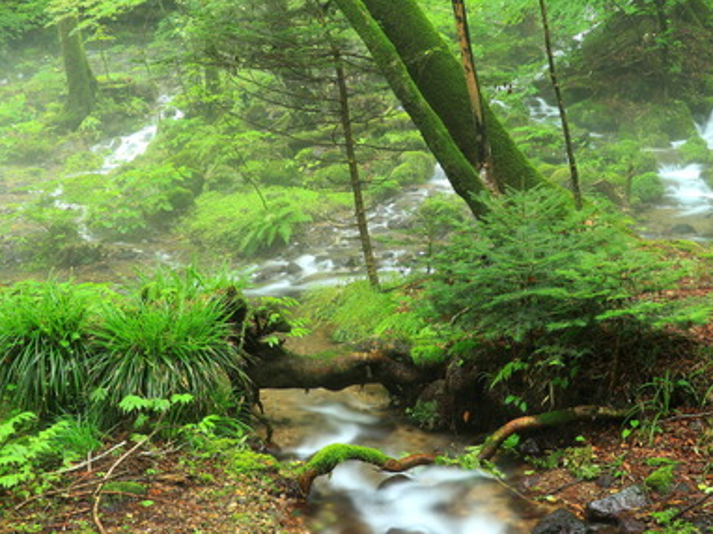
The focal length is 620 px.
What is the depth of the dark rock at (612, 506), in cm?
390.9
